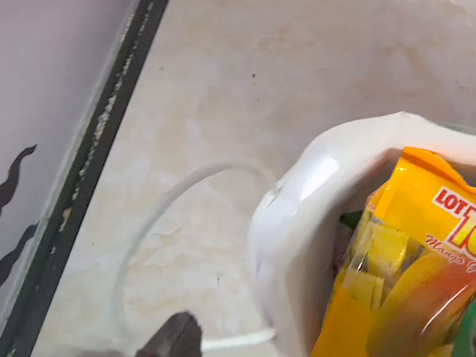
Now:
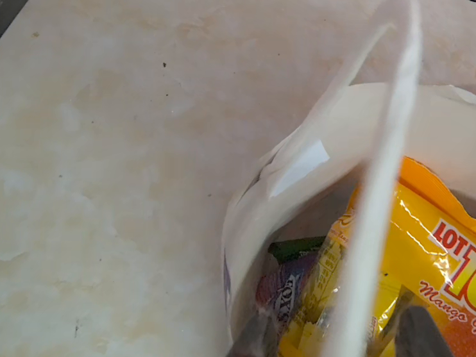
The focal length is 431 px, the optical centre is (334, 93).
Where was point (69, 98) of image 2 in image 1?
[190, 113]
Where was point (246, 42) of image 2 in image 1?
[316, 43]
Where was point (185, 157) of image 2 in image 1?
[277, 149]
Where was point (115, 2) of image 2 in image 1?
[211, 31]
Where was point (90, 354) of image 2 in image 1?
[229, 295]
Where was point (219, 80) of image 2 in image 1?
[297, 81]
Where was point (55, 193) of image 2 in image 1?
[191, 186]
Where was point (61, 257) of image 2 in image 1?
[201, 231]
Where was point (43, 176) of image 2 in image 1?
[181, 174]
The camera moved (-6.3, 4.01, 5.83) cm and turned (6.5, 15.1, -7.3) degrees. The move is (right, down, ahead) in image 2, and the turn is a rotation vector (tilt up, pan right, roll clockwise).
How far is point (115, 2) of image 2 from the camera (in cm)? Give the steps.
In image 1: (211, 31)
Lens distortion: small, but non-square pixels can throw off triangulation
Depth ≈ 41.4 cm
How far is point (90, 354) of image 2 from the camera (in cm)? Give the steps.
In image 1: (229, 295)
Lens distortion: small, but non-square pixels can throw off triangulation
Depth ≈ 29.1 cm
